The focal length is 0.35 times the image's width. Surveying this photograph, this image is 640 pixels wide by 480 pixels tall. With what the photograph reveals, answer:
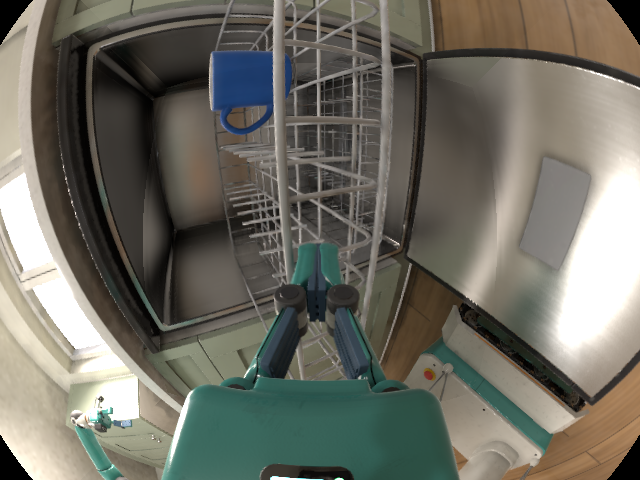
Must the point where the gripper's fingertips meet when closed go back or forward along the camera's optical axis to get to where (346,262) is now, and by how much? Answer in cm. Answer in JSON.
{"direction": "forward", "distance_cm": 9.2}

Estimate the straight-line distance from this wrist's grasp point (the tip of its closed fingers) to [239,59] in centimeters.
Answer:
24.1

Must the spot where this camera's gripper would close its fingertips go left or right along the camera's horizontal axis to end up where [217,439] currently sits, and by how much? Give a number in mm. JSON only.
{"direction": "left", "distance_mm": 22}

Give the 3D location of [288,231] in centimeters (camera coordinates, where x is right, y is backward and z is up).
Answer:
(-1.9, -13.2, 0.5)

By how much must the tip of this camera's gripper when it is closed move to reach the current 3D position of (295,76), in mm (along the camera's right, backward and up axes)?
(-29, -92, 221)

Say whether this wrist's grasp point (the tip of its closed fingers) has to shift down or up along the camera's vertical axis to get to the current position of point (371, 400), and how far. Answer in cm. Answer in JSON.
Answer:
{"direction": "down", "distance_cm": 2.1}

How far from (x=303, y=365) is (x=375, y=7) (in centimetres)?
31.2

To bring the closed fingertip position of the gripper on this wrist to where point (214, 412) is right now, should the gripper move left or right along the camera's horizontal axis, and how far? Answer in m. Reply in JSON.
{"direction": "left", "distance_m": 0.025}

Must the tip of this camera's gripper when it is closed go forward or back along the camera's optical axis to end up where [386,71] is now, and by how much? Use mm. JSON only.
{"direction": "back", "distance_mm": 20}

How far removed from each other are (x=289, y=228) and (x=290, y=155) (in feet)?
0.335

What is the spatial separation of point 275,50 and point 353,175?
11.7 cm

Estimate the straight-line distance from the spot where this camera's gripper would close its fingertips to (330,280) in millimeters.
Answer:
28

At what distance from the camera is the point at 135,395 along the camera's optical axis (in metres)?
0.785

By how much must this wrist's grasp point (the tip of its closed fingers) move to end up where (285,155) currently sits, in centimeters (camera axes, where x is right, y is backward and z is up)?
(-1.7, 2.3, 6.3)

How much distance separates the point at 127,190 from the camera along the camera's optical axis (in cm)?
33.8

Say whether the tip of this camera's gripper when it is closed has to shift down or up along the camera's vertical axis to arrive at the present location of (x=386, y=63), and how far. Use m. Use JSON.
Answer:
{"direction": "up", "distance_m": 0.135}

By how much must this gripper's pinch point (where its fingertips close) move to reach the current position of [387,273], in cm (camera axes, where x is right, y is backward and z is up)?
(19.6, -49.2, -7.8)

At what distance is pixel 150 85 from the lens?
0.407 m

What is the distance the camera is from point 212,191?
800mm

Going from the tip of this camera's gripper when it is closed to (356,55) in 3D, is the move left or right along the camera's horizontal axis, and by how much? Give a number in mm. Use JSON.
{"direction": "right", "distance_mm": 23}
